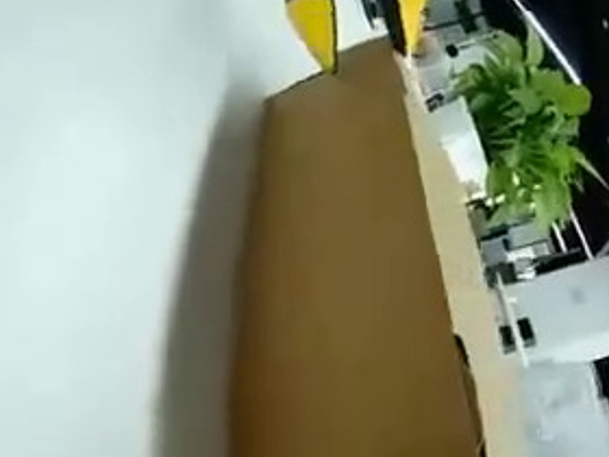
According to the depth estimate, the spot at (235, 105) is 26.0 cm from the camera.
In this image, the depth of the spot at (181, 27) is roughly 22.7 cm.
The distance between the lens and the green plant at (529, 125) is 67.3 cm.
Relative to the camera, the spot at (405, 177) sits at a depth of 17.4 cm.
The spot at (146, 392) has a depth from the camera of 13.5 cm.
